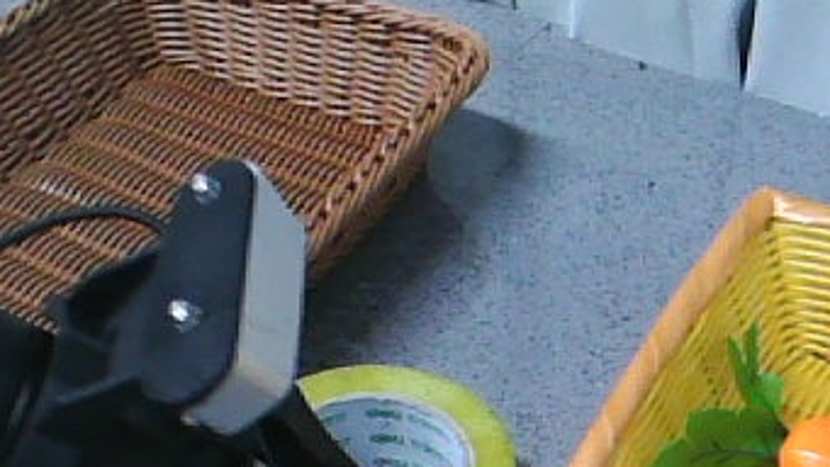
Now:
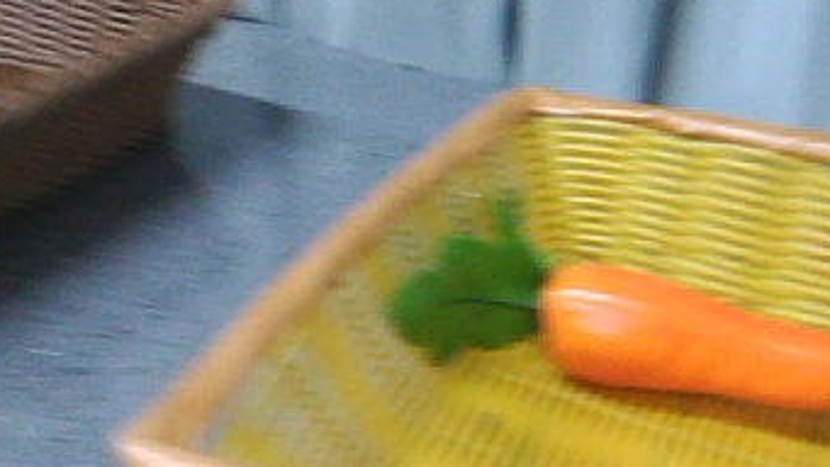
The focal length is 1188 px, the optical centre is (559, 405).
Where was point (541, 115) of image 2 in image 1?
[779, 221]
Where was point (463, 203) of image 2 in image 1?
[709, 347]
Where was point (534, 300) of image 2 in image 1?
[773, 450]
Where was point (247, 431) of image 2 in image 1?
out of view
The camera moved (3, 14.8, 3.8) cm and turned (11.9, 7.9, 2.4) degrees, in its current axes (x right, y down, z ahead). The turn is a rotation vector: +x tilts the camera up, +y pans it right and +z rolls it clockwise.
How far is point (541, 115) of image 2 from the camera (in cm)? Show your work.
Same point in image 1: (779, 221)
Lens distortion: small
Corrected for the turn = (779, 221) rotated by (-11.9, -7.9, -2.4) degrees = (608, 465)
Shift in y = 465 - 115 = 350 px
Pixels from centre = 465 - 405 = 60 px
Depth = (focal length * move down - pixels from centre * move ahead) / shift = (1188 * 14.8 - 60 * 3.8) / 350 = (17582.4 - 228) / 350 = 17354.4 / 350 = 49.6 cm
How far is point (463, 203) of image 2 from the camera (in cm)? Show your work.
Same point in image 1: (709, 347)
Lens distortion: small
Corrected for the turn = (709, 347) rotated by (-11.9, -7.9, -2.4) degrees = (547, 592)
Shift in y = 592 - 203 = 389 px
Pixels from centre = 592 - 405 = 187 px
Depth = (focal length * move down - pixels from centre * move ahead) / shift = (1188 * 14.8 - 187 * 3.8) / 389 = (17582.4 - 710.6) / 389 = 16871.8 / 389 = 43.4 cm
